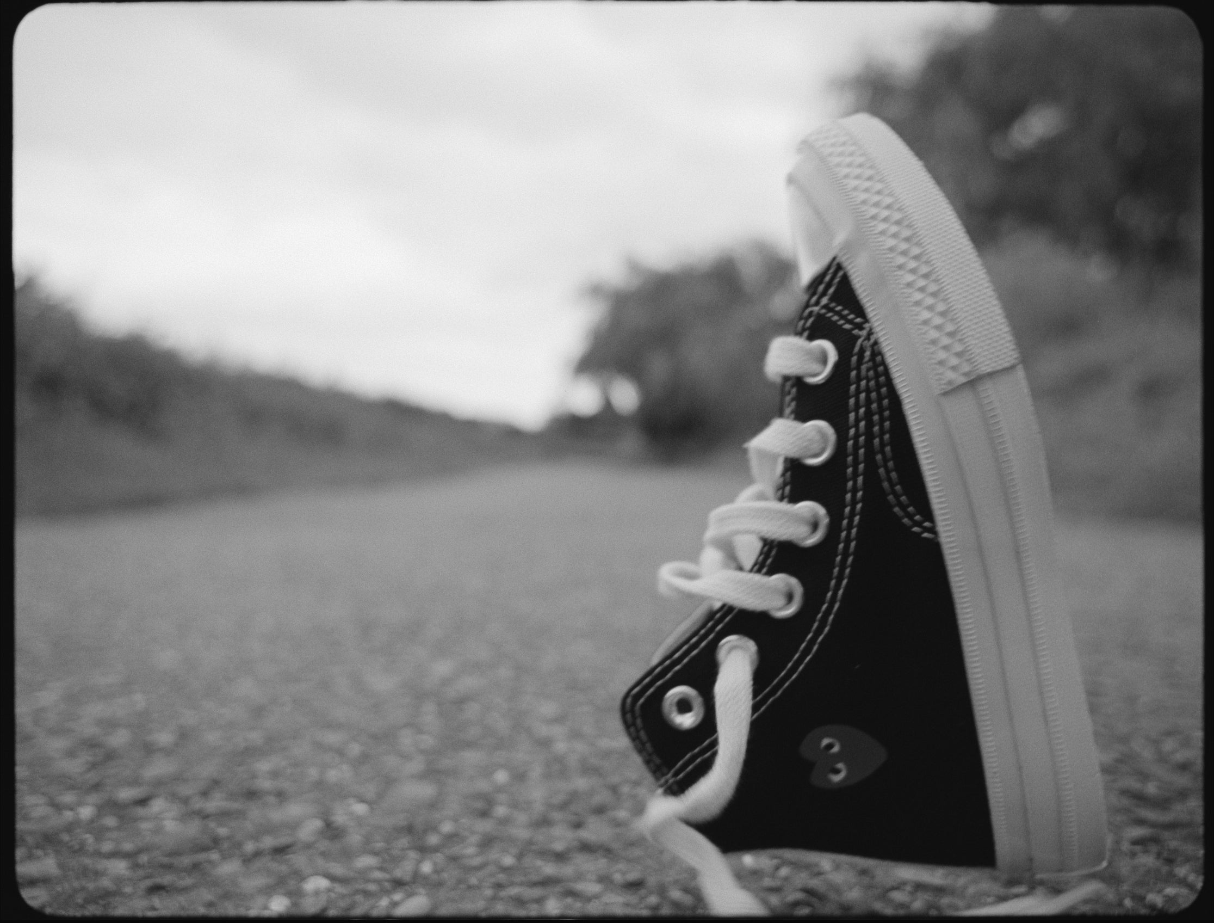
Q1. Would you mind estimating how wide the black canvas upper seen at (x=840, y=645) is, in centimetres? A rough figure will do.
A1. 11 centimetres

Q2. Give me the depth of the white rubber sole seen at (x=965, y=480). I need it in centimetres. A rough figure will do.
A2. 39 centimetres

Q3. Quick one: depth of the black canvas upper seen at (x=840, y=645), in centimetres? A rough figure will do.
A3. 41 centimetres

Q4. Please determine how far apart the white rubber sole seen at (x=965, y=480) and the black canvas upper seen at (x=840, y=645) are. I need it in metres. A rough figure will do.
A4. 0.08 metres

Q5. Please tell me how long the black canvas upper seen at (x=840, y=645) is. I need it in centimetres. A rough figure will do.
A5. 22 centimetres

